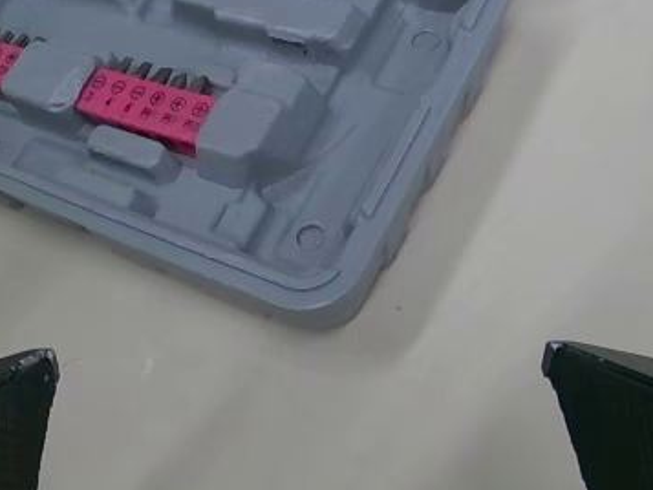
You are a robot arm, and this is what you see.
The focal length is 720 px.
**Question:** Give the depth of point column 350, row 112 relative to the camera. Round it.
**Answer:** about 21 centimetres

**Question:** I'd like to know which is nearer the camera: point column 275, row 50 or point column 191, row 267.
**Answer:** point column 191, row 267

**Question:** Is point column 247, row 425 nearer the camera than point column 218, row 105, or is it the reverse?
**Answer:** point column 247, row 425

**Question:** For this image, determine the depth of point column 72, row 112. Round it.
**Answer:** about 22 centimetres

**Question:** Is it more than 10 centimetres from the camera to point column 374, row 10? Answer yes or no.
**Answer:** yes

